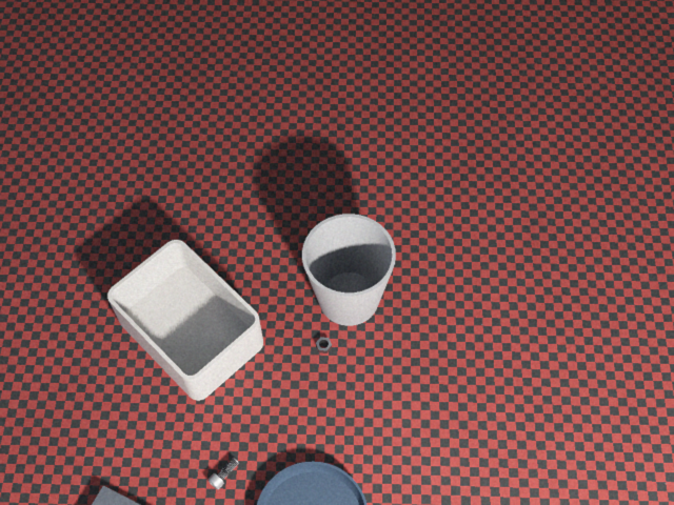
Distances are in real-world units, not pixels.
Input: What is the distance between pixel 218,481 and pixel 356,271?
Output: about 232 millimetres
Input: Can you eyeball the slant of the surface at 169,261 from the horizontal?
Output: about 90°
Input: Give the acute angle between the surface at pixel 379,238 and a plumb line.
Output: about 9°
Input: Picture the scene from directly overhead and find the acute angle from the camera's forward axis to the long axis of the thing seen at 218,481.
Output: about 43°
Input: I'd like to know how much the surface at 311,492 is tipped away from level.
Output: about 0°
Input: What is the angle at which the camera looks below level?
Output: about 62°
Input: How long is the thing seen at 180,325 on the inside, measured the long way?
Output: about 112 millimetres
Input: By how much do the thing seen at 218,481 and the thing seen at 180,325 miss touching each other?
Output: about 63 millimetres
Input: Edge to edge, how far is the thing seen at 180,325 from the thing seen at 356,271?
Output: about 53 millimetres
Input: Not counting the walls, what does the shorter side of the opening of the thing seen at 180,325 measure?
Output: about 79 millimetres
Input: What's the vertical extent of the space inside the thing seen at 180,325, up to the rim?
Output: about 48 millimetres
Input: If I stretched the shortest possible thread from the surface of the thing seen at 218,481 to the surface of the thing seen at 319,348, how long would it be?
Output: about 123 millimetres
